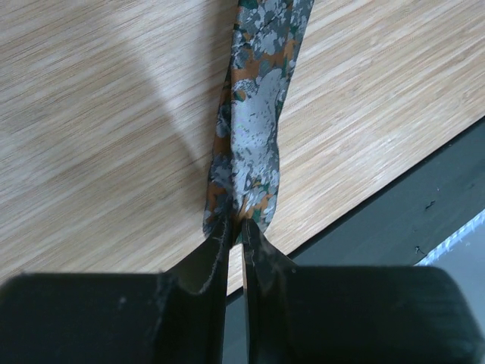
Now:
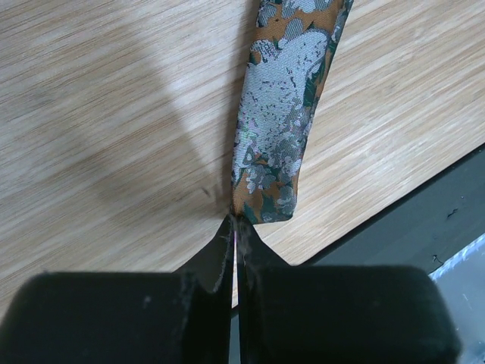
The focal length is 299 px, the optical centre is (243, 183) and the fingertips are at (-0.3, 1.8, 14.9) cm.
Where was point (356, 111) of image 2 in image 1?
[323, 113]
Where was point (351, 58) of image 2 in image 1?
[313, 66]
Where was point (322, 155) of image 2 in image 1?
[295, 154]
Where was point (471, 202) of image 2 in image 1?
[448, 194]
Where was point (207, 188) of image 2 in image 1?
[189, 187]
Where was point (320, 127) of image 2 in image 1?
[290, 129]
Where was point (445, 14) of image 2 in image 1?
[397, 23]
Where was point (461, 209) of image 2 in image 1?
[438, 201]
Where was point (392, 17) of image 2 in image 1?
[348, 28]
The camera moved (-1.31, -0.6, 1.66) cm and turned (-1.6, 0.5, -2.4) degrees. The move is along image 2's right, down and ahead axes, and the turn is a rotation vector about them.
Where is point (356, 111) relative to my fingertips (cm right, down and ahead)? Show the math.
Match in image 1: (323, 113)
Lens distortion: small
Without the rotation = (323, 113) rotated by (1.6, -0.5, 2.4) degrees = (324, 108)
Disparity in x = 324 - 356 = -32 px
Pixels from centre = 324 - 243 = 81 px
Depth = (focal length * move right - pixels from centre * move ahead) / disparity = (299 * (-1.31) - 81 * 1.66) / (-32) = (-391.69 - 134.46) / (-32) = -526.15 / (-32) = 16.4 cm
Right of the camera = (x - centre x) * depth / focal length = (356 - 243) * 16.4 / 299 = 6.2 cm
Down from the camera = (y - centre y) * depth / focal length = (111 - 183) * 16.4 / 299 = -3.9 cm
Offset = (right, down, depth) - fingertips = (6.2, -3.9, 16.4) - (-0.3, 1.8, 14.9) = (6.5, -5.7, 1.5) cm
Between the fingers? no
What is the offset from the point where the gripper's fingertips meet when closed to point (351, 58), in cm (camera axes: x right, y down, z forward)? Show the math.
Match in image 1: (313, 66)
Lens distortion: small
Without the rotation = (313, 66) rotated by (1.6, -0.5, 2.4) degrees = (316, 60)
Disparity in x = 316 - 351 = -35 px
Pixels from centre = 316 - 243 = 73 px
Depth = (focal length * move right - pixels from centre * move ahead) / disparity = (299 * (-1.31) - 73 * 1.66) / (-35) = (-391.69 - 121.18) / (-35) = -512.87 / (-35) = 14.7 cm
Right of the camera = (x - centre x) * depth / focal length = (351 - 243) * 14.7 / 299 = 5.3 cm
Down from the camera = (y - centre y) * depth / focal length = (58 - 183) * 14.7 / 299 = -6.1 cm
Offset = (right, down, depth) - fingertips = (5.3, -6.1, 14.7) - (-0.3, 1.8, 14.9) = (5.6, -7.9, -0.2) cm
Between the fingers? no
